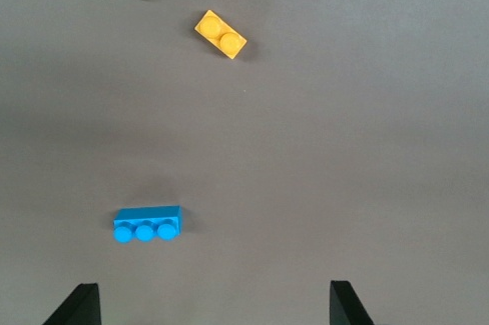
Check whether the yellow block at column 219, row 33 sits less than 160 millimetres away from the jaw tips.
no
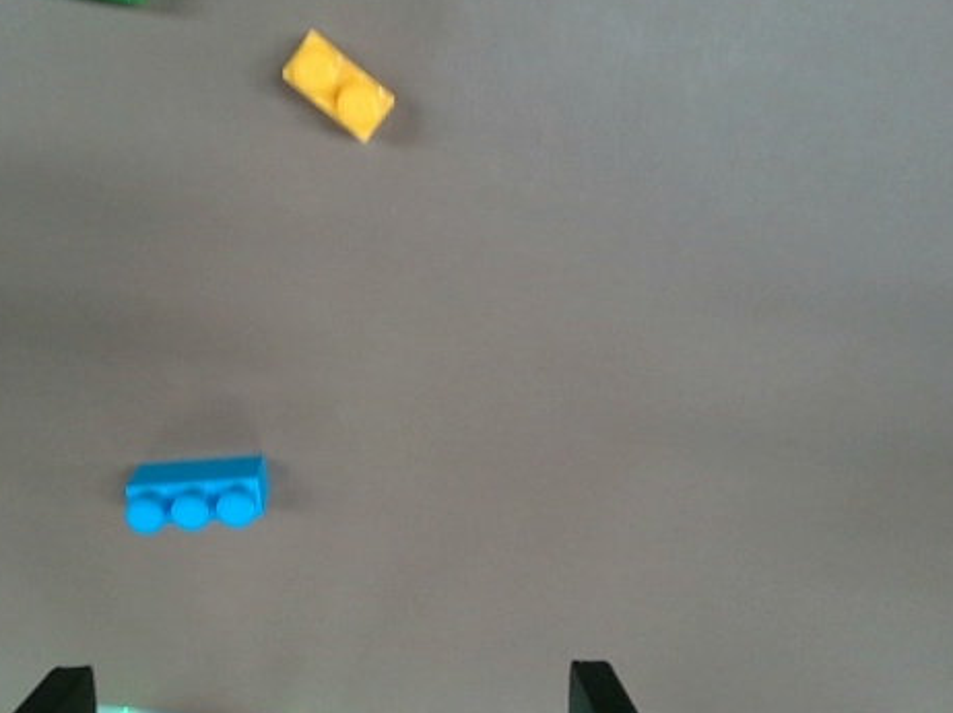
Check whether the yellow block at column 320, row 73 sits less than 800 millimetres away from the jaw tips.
yes
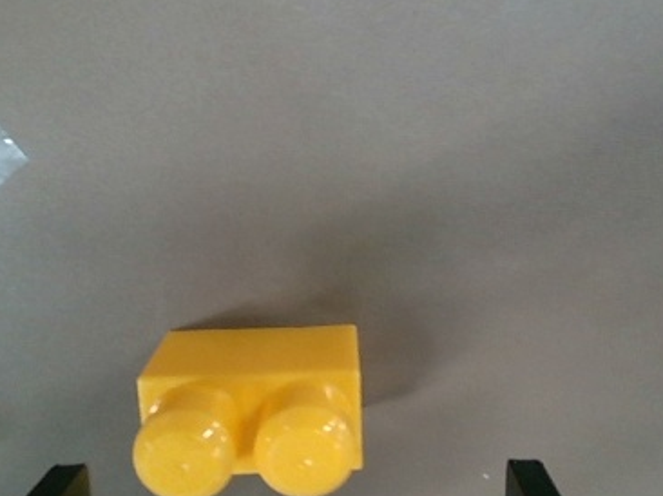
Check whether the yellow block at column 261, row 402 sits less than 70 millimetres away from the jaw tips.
yes
